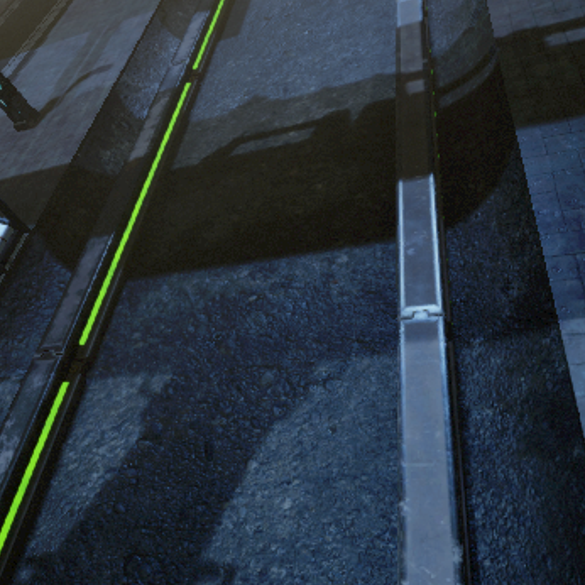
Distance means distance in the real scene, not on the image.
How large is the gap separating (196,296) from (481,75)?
24.0 ft

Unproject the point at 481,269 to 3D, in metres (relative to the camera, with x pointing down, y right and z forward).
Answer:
(-0.35, 2.98, 8.51)

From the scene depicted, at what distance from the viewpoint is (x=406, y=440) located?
663 centimetres

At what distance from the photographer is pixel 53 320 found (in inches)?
410

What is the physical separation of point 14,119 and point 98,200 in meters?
4.42

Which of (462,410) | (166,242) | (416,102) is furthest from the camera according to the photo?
(166,242)

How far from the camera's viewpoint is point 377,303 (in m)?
9.04

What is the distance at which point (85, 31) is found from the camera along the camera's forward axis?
19456mm

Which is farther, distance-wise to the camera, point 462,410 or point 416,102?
point 416,102

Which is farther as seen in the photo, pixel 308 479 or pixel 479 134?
pixel 479 134

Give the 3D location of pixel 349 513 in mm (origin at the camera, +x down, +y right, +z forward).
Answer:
(2910, 748, 7030)

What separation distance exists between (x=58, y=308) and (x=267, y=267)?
4166 millimetres

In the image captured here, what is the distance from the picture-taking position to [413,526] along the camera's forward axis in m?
5.98

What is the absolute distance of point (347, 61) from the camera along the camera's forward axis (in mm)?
14366

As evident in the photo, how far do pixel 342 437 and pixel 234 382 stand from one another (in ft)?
7.14

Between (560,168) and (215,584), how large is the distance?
7676 millimetres

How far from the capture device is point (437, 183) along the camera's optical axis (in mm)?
10077

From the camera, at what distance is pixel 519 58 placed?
400 inches

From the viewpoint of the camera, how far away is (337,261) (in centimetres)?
996

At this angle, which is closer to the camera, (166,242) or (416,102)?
(416,102)

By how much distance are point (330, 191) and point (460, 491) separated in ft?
21.8

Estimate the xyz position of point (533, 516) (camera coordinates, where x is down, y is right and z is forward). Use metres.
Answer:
(2.53, 2.72, 6.00)

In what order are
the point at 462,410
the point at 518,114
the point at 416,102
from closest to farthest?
the point at 462,410 → the point at 518,114 → the point at 416,102
